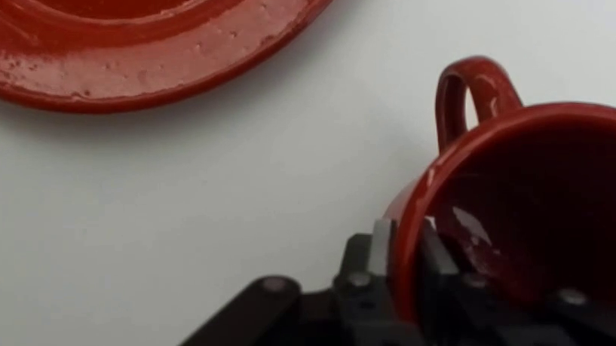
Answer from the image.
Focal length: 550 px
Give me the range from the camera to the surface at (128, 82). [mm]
The depth is 241 millimeters.
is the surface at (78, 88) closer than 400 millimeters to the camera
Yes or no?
yes
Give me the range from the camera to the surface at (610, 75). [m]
0.237 meters.
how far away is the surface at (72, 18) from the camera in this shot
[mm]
It's 260 millimeters away.
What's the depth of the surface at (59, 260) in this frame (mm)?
Roughly 245 millimeters from the viewpoint.
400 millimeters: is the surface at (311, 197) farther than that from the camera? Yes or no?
no
